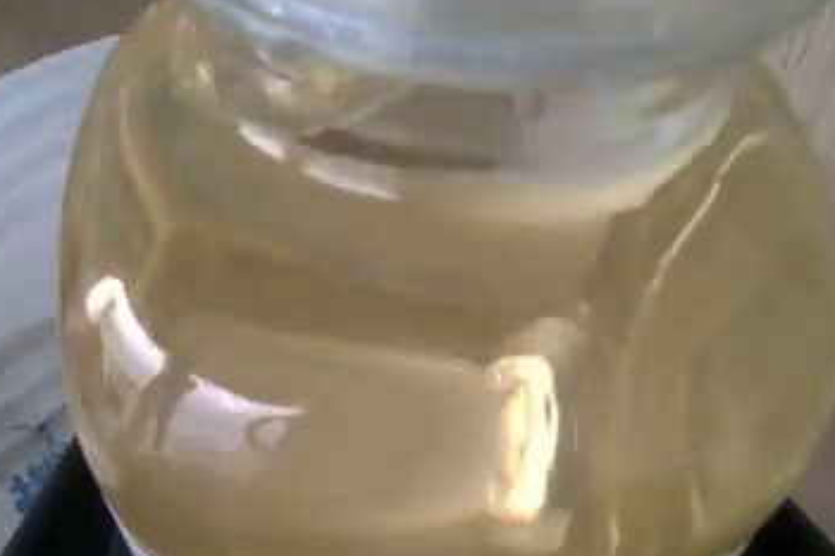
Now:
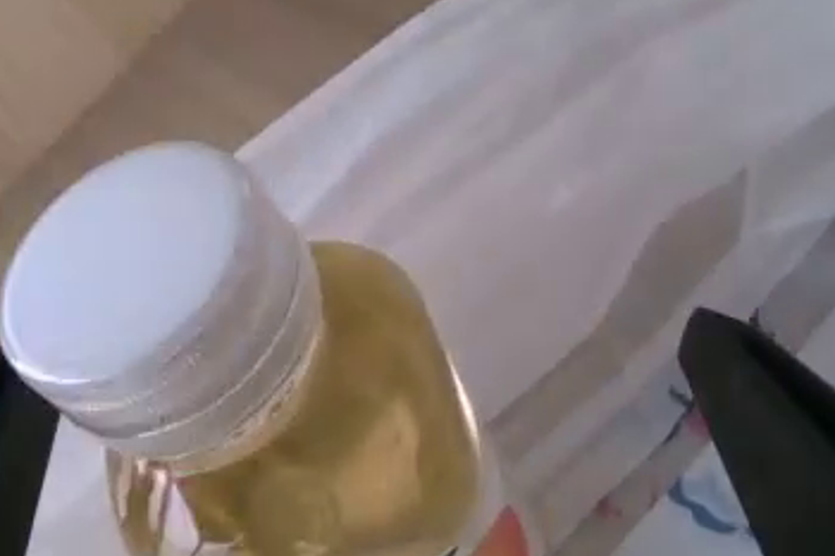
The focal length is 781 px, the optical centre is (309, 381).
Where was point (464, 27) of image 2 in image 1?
[87, 72]
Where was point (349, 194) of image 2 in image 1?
[15, 138]
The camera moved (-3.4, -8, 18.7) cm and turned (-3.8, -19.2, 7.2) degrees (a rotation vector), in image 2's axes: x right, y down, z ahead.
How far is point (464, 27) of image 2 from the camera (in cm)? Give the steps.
Match in image 1: (87, 72)
Lens distortion: small
Without the rotation = (87, 72) rotated by (3.8, 19.2, -7.2) degrees = (312, 40)
Shift in x = 312 - 464 = -152 px
Pixels from centre = 312 - 309 = 3 px
Depth = (focal length * move right - pixels from centre * move ahead) / shift = (781 * (-3.4) - 3 * 18.7) / (-152) = (-2655.4 - 56.1) / (-152) = -2711.5 / (-152) = 17.8 cm
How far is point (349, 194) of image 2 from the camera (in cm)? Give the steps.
Match in image 1: (15, 138)
Lens distortion: small
Without the rotation = (15, 138) rotated by (3.8, 19.2, -7.2) degrees = (257, 120)
Shift in x = 257 - 349 = -92 px
Pixels from centre = 257 - 309 = -52 px
Depth = (focal length * move right - pixels from centre * move ahead) / shift = (781 * (-3.4) - (-52) * 18.7) / (-92) = (-2655.4 - (-972.4)) / (-92) = -1683 / (-92) = 18.3 cm
